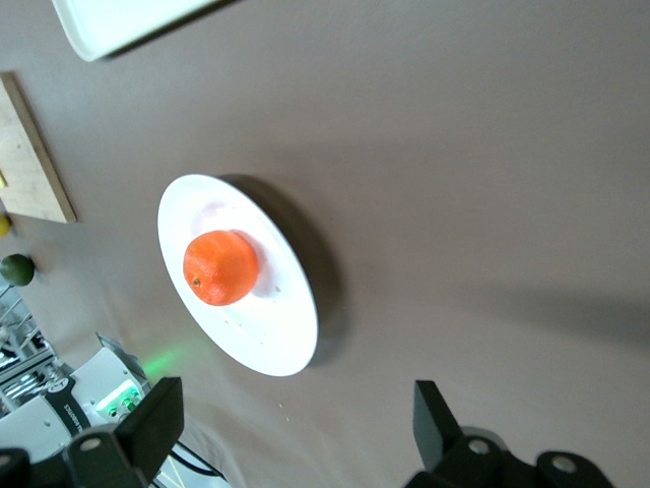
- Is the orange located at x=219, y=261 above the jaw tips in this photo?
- Yes.
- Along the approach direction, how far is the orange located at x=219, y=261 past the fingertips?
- 194 mm.
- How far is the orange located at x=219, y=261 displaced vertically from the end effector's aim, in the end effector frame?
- 23 mm up.
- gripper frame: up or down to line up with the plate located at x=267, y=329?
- Down.
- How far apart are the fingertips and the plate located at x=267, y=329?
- 270 mm.
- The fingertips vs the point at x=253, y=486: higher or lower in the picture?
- Higher.
